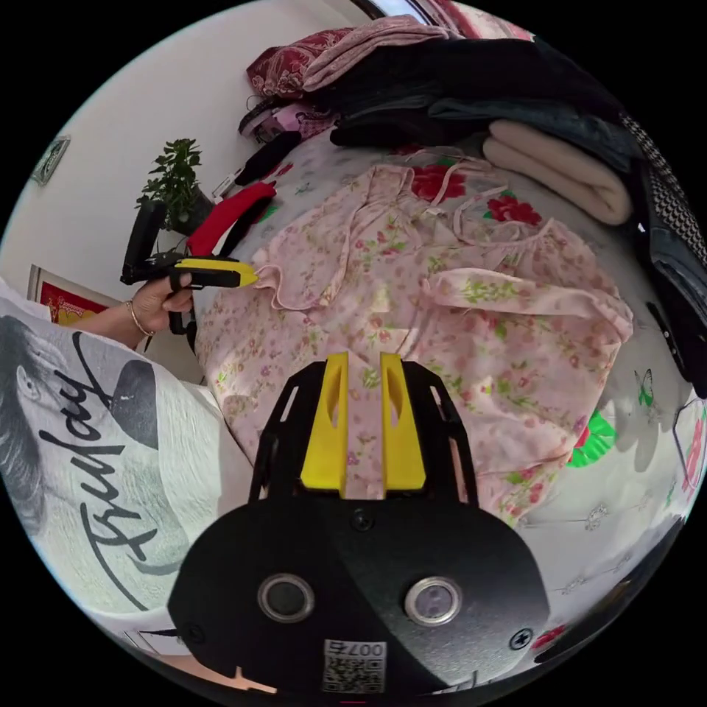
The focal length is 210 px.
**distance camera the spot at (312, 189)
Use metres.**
about 0.396 metres

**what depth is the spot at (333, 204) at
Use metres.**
about 0.339 metres

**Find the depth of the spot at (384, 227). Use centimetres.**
about 26.1 centimetres

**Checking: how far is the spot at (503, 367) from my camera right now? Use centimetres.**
about 16.5 centimetres

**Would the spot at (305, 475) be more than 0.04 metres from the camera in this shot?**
yes

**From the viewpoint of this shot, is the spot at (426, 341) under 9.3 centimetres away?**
no

